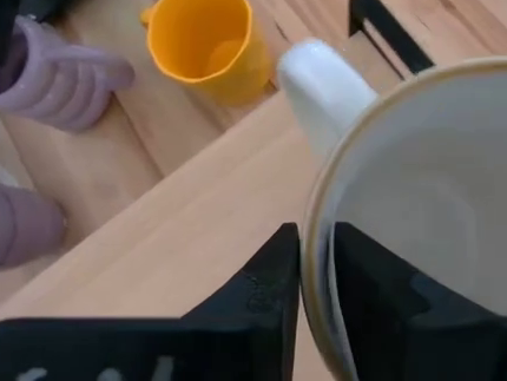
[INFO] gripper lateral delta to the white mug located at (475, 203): right 4.9 cm
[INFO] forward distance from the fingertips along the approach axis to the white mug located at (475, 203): 1.2 cm
